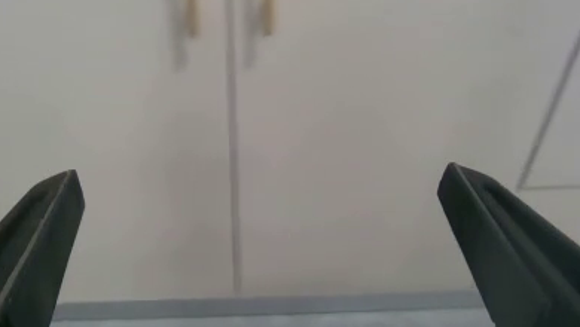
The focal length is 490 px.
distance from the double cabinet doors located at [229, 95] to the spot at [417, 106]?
~24.2 cm.
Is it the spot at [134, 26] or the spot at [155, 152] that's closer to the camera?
The spot at [134, 26].
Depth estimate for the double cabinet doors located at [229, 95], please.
~61.0 cm.
